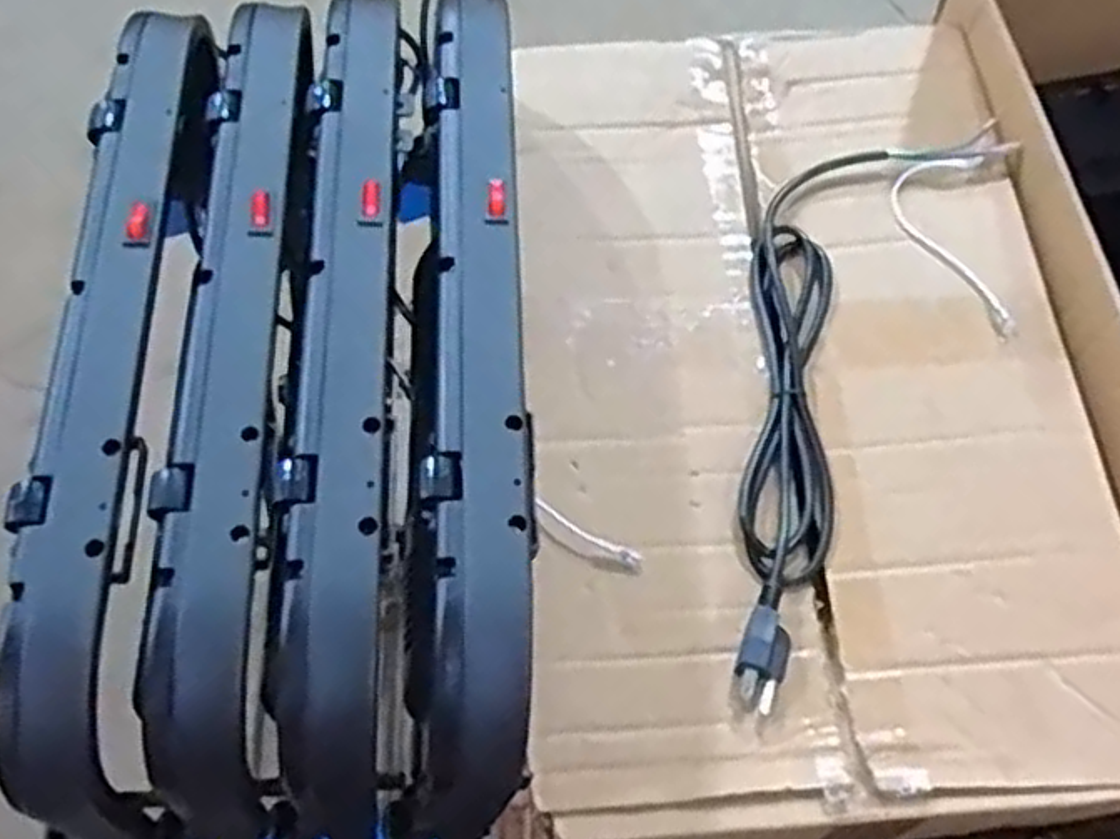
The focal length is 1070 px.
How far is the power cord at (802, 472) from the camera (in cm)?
65.2
